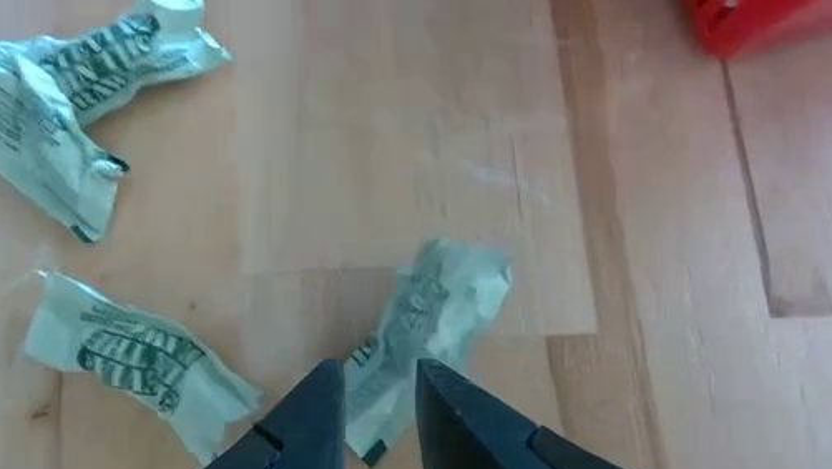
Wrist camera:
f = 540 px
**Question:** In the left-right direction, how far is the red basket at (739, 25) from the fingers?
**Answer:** 9 cm right, approximately.

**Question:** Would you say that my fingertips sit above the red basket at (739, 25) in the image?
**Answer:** No.

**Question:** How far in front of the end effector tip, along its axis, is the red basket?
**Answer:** 5 cm more.

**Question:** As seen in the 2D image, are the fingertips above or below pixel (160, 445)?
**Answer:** The fingertips appear above pixel (160, 445) in the 2D image.

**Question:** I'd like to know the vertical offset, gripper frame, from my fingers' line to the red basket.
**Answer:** The red basket is 7 cm up.

